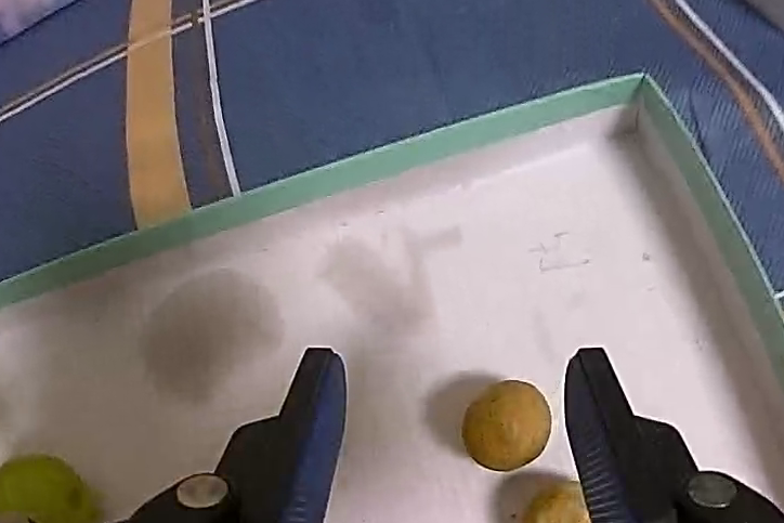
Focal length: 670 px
<question>If the column index for the green fruit at column 34, row 485 were accidentally copied from the small round tan-yellow fruit at column 504, row 432, would it be too large or too small, with columns numbered left to right?</question>
<answer>too large</answer>
<question>From the camera's spot, on which side of the green fruit at column 34, row 485 should I tell someone to look for the small round tan-yellow fruit at column 504, row 432, right or left?</question>
<answer>right</answer>
